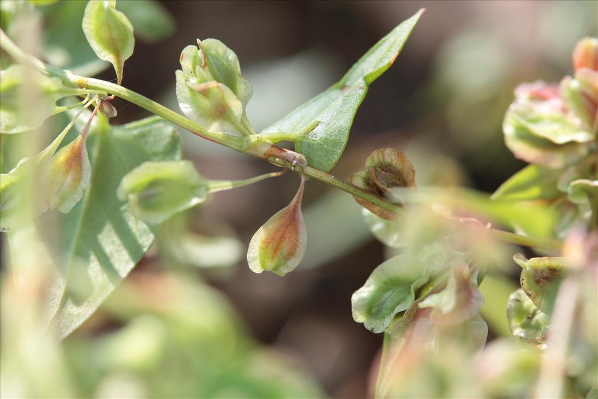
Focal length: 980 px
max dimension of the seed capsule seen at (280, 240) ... 0.01 m
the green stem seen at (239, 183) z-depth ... 0.11 m
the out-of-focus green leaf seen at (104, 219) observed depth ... 0.12 m
